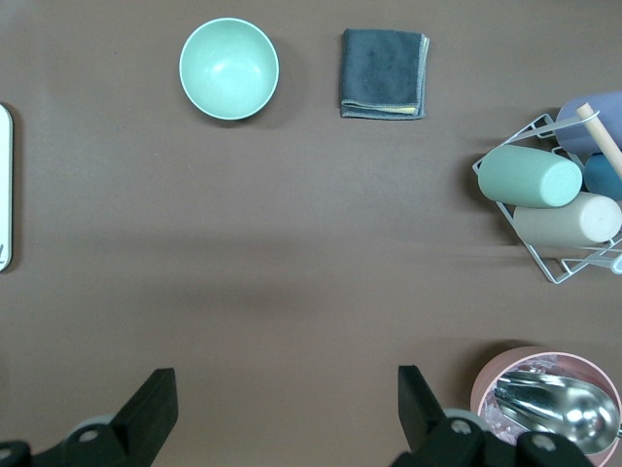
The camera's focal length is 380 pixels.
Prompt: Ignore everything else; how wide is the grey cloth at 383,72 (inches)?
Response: 4.8 in

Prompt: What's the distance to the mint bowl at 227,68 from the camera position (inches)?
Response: 21.4 in

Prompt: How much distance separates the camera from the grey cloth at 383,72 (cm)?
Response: 54.1 cm

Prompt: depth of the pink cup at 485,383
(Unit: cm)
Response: 52.3 cm

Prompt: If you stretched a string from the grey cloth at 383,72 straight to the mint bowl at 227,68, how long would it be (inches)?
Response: 8.9 in

